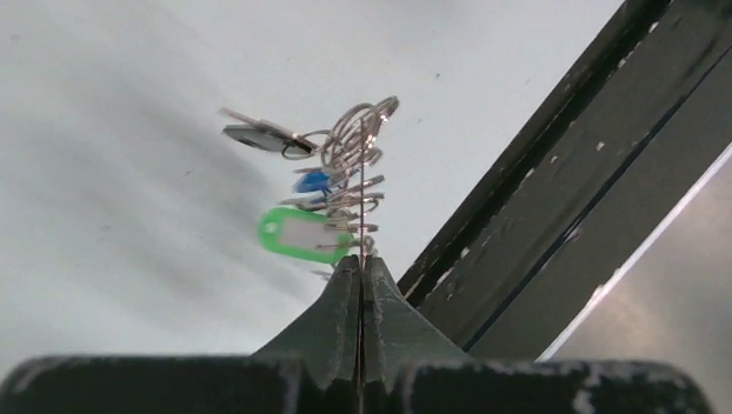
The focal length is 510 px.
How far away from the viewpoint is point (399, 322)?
0.091m

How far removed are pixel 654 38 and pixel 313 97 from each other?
0.818ft

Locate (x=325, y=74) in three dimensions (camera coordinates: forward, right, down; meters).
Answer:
(0.336, -0.027, -0.088)

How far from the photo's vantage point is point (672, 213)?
40.6 centimetres

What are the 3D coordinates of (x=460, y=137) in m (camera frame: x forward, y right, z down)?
(0.364, 0.068, -0.051)

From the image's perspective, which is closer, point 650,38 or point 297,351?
point 297,351

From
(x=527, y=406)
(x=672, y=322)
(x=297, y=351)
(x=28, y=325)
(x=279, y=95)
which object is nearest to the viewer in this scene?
(x=527, y=406)

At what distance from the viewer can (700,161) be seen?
15.53 inches

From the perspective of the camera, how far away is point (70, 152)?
0.326m

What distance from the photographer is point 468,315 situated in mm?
407

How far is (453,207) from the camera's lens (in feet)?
1.249

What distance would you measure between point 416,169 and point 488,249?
88 mm

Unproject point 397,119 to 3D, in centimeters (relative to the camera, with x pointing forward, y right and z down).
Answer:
(35.2, 2.2, -6.1)

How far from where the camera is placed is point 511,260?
0.398 m

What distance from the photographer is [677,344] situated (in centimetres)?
45.0

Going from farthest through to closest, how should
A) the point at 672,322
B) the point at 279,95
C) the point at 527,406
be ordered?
1. the point at 672,322
2. the point at 279,95
3. the point at 527,406

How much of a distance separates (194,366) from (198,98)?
32.0cm

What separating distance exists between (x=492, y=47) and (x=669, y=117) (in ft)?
0.497

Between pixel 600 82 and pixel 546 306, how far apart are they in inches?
7.09

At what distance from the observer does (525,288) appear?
15.96 inches

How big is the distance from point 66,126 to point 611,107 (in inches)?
14.84

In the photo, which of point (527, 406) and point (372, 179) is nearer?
point (527, 406)

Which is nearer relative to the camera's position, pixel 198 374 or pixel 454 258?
pixel 198 374
